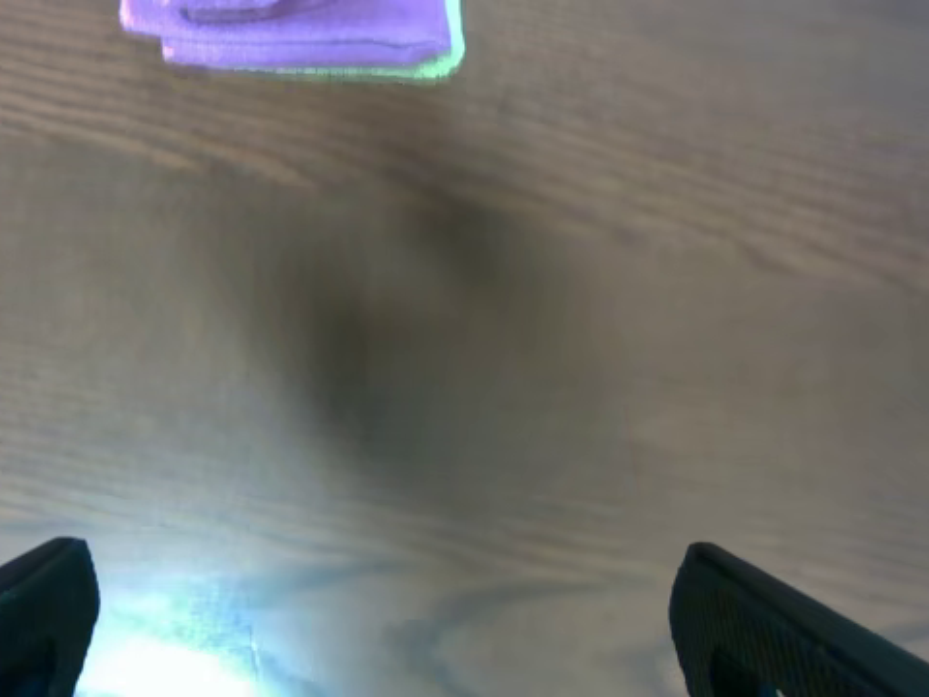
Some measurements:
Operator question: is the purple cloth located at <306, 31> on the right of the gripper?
no
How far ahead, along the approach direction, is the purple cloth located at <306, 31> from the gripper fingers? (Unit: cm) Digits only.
27.4
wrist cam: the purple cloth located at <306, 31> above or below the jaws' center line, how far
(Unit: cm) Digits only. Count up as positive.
+7.7
